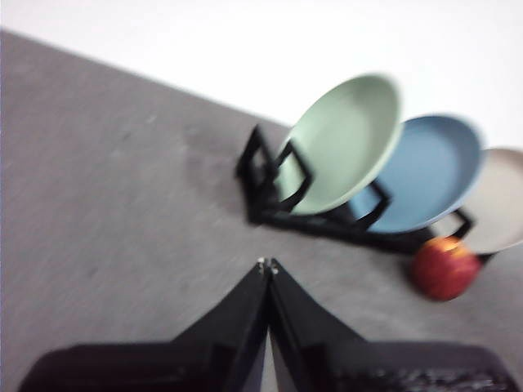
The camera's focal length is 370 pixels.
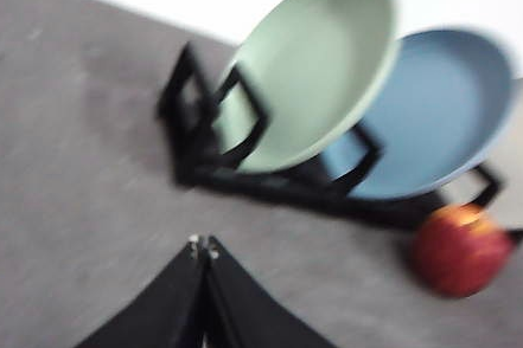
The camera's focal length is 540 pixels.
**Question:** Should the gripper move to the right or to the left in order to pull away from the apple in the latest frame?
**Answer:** left

